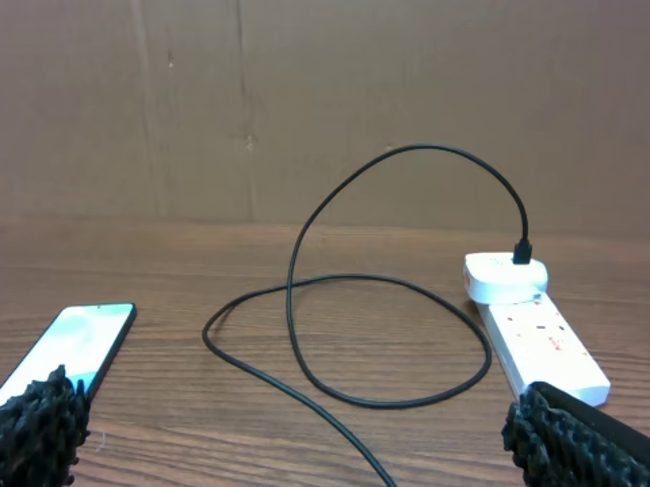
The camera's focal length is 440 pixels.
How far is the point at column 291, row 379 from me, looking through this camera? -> ~14.0 inches.
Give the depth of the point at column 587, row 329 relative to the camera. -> ~16.2 inches.
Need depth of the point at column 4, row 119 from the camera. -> ~24.7 inches.
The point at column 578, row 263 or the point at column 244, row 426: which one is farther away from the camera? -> The point at column 578, row 263.
